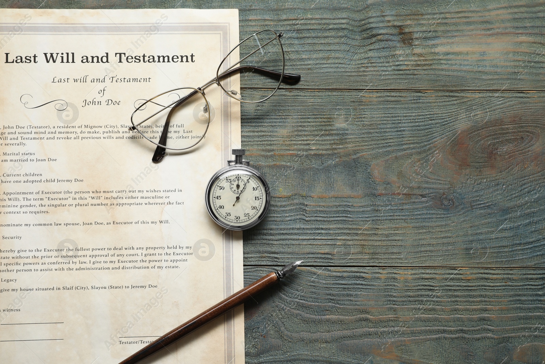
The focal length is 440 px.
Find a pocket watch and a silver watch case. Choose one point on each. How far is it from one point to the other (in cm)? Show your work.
Pocket watch: at (237, 194), depth ≈ 34.8 cm
Silver watch case: at (234, 171), depth ≈ 34.9 cm
Difference across the image ≈ 1.9 cm
Depth difference = 34.9 - 34.8 = 0.1 cm
Straight-line distance = sqrt(difference across the image^2 + depth difference^2) = sqrt(1.9^2 + 0.1^2) = 1.9 cm
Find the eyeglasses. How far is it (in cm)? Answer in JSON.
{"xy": [193, 106], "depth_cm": 36.2}
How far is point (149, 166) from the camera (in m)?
0.36
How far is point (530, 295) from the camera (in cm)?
36.3
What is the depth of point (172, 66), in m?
0.36
